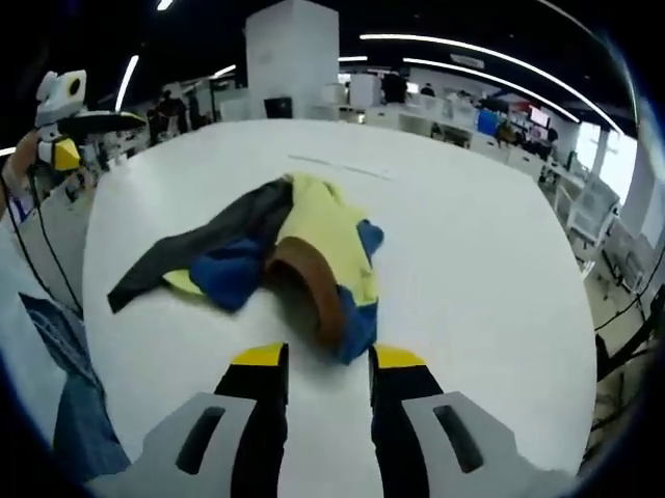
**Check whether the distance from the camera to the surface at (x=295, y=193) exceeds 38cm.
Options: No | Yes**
No

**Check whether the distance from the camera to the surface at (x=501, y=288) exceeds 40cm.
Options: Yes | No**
No

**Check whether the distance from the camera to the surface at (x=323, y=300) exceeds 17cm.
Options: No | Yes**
No

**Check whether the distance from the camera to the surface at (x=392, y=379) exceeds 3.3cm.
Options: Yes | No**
Yes

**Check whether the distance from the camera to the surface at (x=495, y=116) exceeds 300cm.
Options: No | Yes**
No

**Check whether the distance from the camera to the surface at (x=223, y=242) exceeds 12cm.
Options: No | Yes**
Yes

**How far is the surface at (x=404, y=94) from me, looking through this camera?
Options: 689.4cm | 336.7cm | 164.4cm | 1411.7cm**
336.7cm

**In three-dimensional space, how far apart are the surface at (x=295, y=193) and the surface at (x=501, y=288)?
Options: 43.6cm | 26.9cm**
26.9cm

